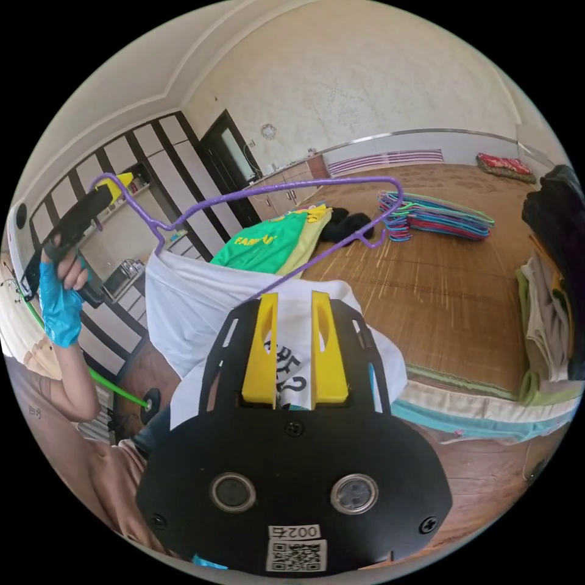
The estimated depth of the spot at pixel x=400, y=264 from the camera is 46.3 centimetres.
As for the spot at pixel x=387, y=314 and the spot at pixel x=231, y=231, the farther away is the spot at pixel x=231, y=231.
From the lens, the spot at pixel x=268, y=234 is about 92.0 centimetres away.
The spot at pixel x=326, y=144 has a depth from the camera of 180.2 centimetres.
